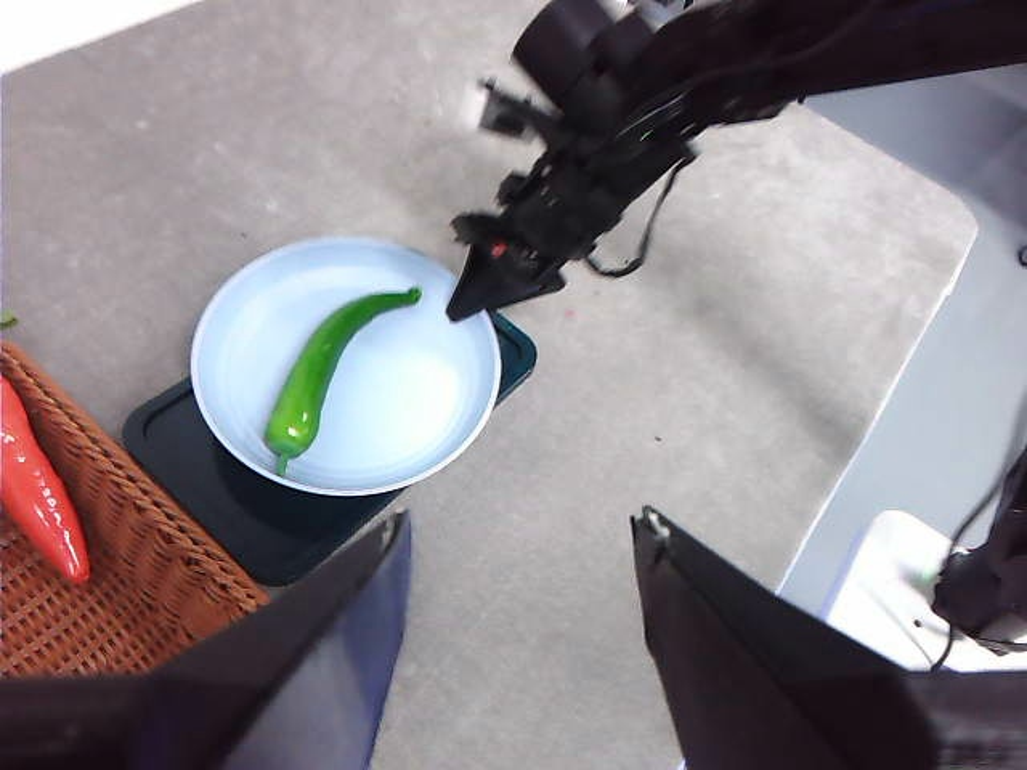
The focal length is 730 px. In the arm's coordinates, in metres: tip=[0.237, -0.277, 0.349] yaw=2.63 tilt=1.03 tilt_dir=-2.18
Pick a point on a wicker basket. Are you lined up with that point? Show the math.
Wicker basket: at (162, 589)
Going straight down, the gripper lands: below the image
Gap right in the image ≈ -0.160 m
Gap up in the image ≈ 0.103 m
Image right, in the arm's axes = (cos(yaw), sin(yaw)) = (cos(2.63), sin(2.63)) = (-0.872, 0.490)
Image up, in the arm's axes = (-sin(yaw), cos(yaw)) = (-0.490, -0.872)
Move = gap right · image right + gap up · image up = -0.160 · (-0.872, 0.490) + 0.103 · (-0.490, -0.872) = (0.089, -0.168) m
Goal = tip + move = (0.237, -0.277) + (0.089, -0.168) = (0.326, -0.445) m
Distance to move = √(0.089² + (-0.168)²) = 0.190 m
Lined up (within 0.02 m)? 0.190 ≥ 0.02, so no
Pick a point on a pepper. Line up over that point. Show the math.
Pepper: at (294, 424)
Going straight down, the gripper lands: below the image
Gap right in the image ≈ -0.106 m
Gap up in the image ≈ 0.210 m
Image right, in the arm's axes = (cos(yaw), sin(yaw)) = (cos(2.63), sin(2.63)) = (-0.872, 0.490)
Image up, in the arm's axes = (-sin(yaw), cos(yaw)) = (-0.490, -0.872)
Move = gap right · image right + gap up · image up = -0.106 · (-0.872, 0.490) + 0.210 · (-0.490, -0.872) = (-0.010, -0.235) m
Goal = tip + move = (0.237, -0.277) + (-0.010, -0.235) = (0.227, -0.512) m
Distance to move = √((-0.010)² + (-0.235)²) = 0.235 m
Lined up before the move (within 0.02 m)? 0.235 ≥ 0.02, so no
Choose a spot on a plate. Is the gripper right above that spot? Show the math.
Plate: at (414, 384)
Going straight down, the gripper lands: below the image
Gap right in the image ≈ -0.035 m
Gap up in the image ≈ 0.274 m
Image right, in the arm's axes = (cos(yaw), sin(yaw)) = (cos(2.63), sin(2.63)) = (-0.872, 0.490)
Image up, in the arm's axes = (-sin(yaw), cos(yaw)) = (-0.490, -0.872)
Move = gap right · image right + gap up · image up = -0.035 · (-0.872, 0.490) + 0.274 · (-0.490, -0.872) = (-0.104, -0.256) m
Goal = tip + move = (0.237, -0.277) + (-0.104, -0.256) = (0.133, -0.533) m
Distance to move = √((-0.104)² + (-0.256)²) = 0.276 m
Lined up (within 0.02 m)? 0.276 ≥ 0.02, so no
